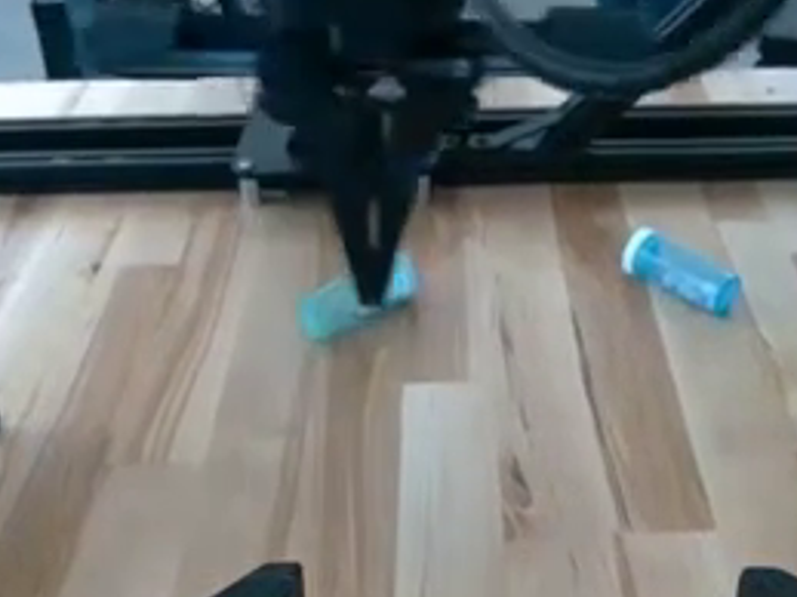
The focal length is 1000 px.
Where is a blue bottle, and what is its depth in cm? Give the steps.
Pixel: (660, 263)
Edge pixels: (626, 246), (732, 295)
Span in the image = √((732 − 626)² + (295 − 246)²) = 117 px
Actual span ≈ 6.4 cm
Depth = focal length × actual span ÷ span in the image = 1000 × 6.4 ÷ 117 = 54.7 cm
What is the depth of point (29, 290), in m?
0.56
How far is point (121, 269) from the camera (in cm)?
57.0
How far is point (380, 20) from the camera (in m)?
0.33
